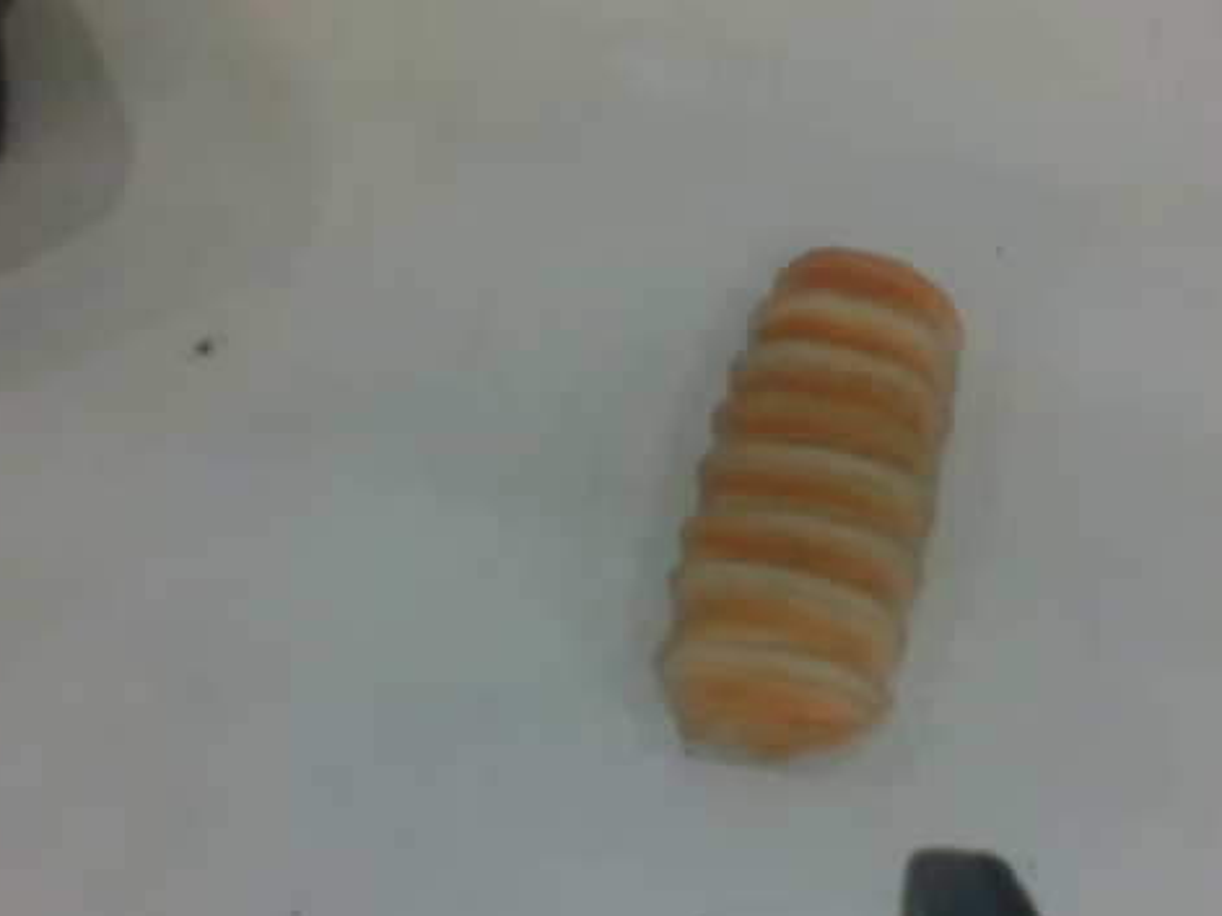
- length the bread at <805, 538> please
In millimetres, please. Tell me briefly.
- A ruler laid along the bread at <805, 538> would read about 143 millimeters.
- Check whether the width of the bread at <805, 538> is under 27 millimeters. Answer yes or no.
- no
- Guess how far the bread at <805, 538> is from the lens. In millimetres, please. Tell me briefly.
- The camera sees the bread at <805, 538> at a depth of 401 millimeters.
